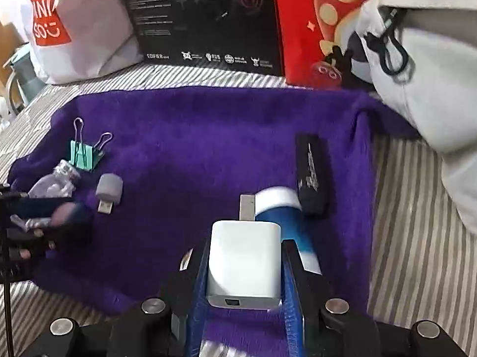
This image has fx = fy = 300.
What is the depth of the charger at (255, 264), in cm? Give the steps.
Physical size ≈ 2.5 cm
Endpoints: (208, 263), (281, 266)
Apparent size = √((281 − 208)² + (266 − 263)²) = 73 px
Distance = focal length × physical size / apparent size = 300 × 2.5 / 73 = 10.3 cm
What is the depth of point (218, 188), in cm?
24.9
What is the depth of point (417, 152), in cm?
24.3
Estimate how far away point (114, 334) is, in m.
0.06
